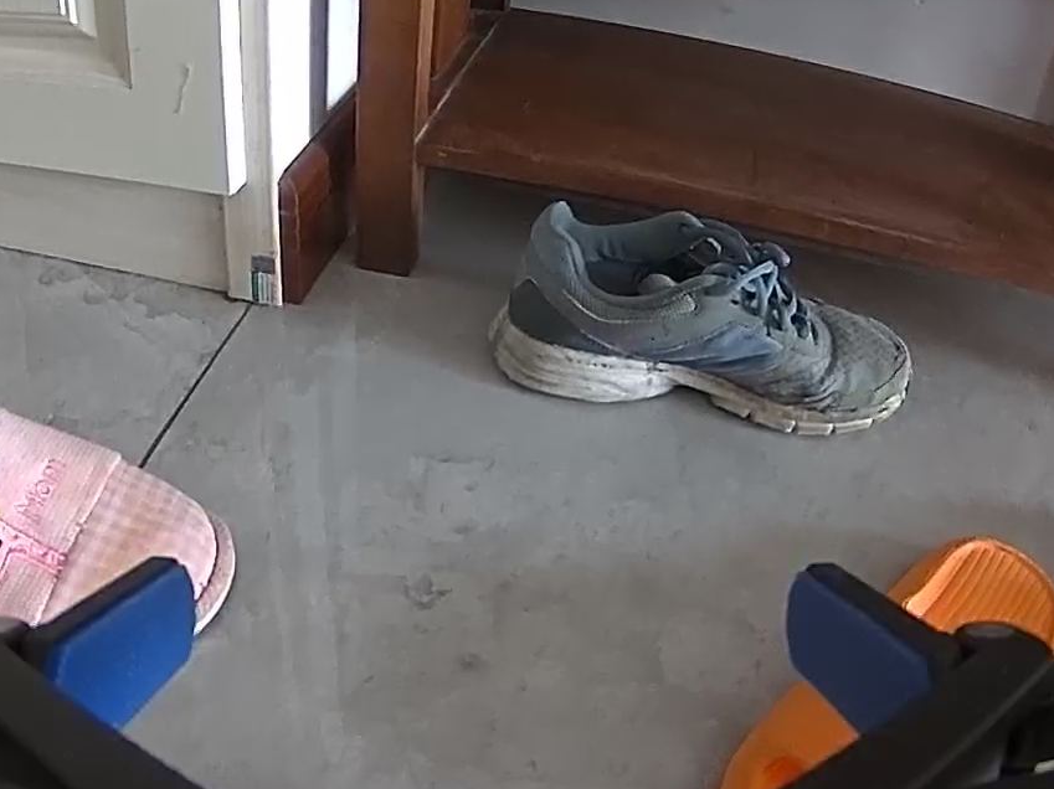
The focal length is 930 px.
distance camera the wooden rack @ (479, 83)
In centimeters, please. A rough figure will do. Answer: 62
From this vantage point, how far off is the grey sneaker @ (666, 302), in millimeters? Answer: 468
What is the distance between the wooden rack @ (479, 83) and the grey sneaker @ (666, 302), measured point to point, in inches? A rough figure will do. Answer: 10
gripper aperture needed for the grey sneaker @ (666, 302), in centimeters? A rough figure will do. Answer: 9
